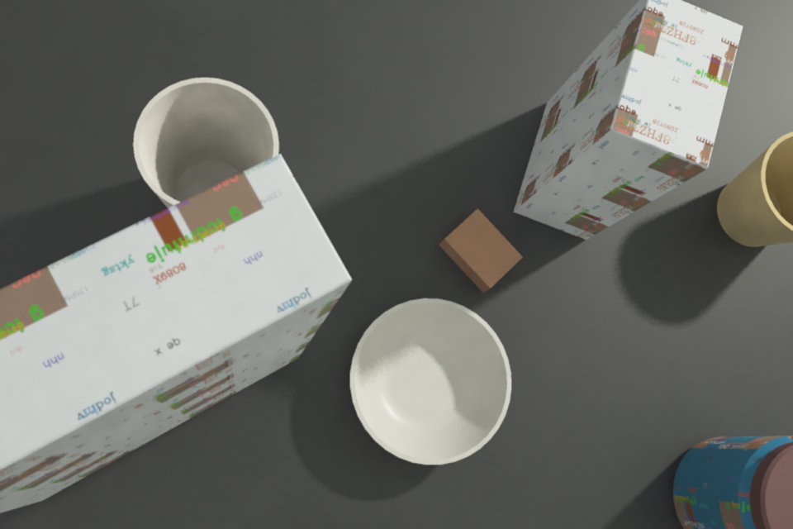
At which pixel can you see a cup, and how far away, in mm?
[201, 137], 559 mm

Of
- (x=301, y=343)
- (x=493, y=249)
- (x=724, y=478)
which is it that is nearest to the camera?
(x=301, y=343)

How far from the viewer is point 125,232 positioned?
0.952ft

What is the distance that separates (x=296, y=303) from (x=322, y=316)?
84 mm

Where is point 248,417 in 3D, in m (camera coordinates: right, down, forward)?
(-0.100, 0.103, 0.568)

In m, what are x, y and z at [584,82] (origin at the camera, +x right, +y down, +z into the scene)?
(0.125, -0.122, 0.563)

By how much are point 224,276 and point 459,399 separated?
12.96 inches

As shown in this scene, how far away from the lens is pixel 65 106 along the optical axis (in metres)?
0.588

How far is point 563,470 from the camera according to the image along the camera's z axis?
0.599m

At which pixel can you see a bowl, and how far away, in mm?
[430,381], 591 mm

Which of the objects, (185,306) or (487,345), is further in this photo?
(487,345)

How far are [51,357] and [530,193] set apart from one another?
0.392 meters

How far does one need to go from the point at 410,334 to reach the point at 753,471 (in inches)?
9.31

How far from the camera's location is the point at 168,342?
285 mm

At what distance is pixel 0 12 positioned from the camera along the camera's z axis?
594 millimetres

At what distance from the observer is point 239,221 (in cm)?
29.8

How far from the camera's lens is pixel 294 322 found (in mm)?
335

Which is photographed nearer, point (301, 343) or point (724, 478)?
point (301, 343)

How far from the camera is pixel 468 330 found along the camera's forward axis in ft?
1.927
